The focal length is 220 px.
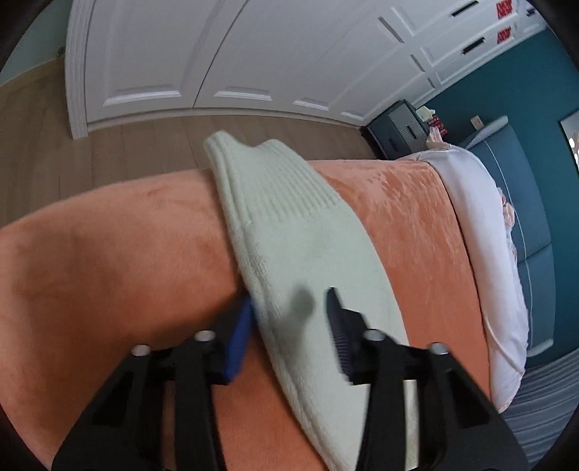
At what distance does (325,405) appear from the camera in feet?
0.350

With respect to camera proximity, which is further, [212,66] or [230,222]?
[212,66]

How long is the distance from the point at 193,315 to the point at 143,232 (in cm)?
5.0

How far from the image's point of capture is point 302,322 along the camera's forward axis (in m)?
0.122

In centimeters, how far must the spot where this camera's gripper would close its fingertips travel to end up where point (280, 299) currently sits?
1.2

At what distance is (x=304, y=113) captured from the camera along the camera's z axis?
1051mm

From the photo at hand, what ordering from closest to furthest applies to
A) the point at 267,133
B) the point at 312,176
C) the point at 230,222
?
the point at 230,222, the point at 312,176, the point at 267,133

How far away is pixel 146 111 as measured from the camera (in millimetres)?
567

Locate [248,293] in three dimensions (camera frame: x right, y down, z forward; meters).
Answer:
(-0.022, 0.032, 0.119)

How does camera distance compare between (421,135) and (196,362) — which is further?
(421,135)

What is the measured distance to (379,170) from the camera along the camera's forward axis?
0.299 meters

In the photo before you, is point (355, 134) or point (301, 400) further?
point (355, 134)

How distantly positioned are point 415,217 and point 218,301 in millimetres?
317

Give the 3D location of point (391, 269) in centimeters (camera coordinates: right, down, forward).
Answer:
(10.9, 3.5, 21.9)

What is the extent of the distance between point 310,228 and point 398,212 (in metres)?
0.185

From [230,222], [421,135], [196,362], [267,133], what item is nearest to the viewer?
[196,362]

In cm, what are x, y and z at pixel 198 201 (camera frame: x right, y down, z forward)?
(-5.5, -2.1, 12.6)

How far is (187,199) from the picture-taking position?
0.403 ft

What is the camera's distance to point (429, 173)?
512 millimetres

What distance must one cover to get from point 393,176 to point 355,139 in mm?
1260

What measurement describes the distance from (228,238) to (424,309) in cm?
26.4

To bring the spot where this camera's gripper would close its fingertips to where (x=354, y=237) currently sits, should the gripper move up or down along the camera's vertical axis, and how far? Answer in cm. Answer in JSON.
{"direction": "up", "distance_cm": 3.4}

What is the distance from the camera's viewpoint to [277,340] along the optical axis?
0.365ft

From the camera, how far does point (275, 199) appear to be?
14.7 centimetres

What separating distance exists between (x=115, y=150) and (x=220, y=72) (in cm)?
43.2

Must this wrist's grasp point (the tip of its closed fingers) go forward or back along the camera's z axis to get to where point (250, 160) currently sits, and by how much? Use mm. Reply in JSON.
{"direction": "forward", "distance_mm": 21}

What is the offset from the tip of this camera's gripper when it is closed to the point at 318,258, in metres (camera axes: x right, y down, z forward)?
(0.019, -0.020, 0.015)
